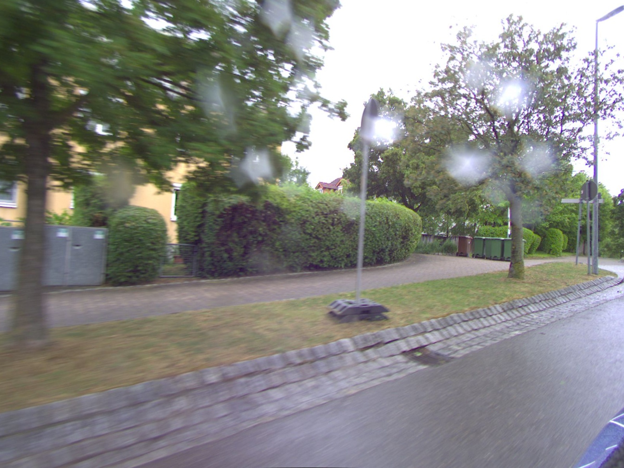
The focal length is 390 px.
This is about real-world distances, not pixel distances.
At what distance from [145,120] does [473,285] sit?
681 cm

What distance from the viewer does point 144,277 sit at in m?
8.73

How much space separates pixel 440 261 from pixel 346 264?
4731 mm

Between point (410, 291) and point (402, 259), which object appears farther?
point (402, 259)

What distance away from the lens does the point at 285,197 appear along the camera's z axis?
10.7 m

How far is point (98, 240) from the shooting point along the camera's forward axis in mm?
8242

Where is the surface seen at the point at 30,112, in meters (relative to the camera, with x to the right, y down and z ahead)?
(-2.55, -1.06, 3.49)

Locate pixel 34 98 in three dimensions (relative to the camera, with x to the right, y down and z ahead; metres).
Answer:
(-2.58, -1.21, 3.58)

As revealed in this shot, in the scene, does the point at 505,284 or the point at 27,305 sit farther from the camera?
the point at 505,284

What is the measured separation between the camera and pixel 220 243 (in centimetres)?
949

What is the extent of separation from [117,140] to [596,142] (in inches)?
460

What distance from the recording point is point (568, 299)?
27.2ft

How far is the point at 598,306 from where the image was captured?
7.61m

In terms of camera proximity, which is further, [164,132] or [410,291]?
[410,291]

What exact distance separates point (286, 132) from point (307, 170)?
10.5m

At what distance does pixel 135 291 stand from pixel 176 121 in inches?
202

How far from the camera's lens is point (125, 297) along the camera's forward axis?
715 centimetres

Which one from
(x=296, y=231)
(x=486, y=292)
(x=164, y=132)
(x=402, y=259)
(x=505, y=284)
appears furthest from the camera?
(x=402, y=259)

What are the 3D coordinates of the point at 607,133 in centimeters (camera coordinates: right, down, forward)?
(781, -256, 1022)

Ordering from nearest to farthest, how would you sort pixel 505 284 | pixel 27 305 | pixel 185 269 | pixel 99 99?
pixel 99 99 < pixel 27 305 < pixel 505 284 < pixel 185 269

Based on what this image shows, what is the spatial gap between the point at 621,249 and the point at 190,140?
313ft

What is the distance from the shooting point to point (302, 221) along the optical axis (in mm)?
10884

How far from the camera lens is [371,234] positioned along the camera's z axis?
41.9 ft
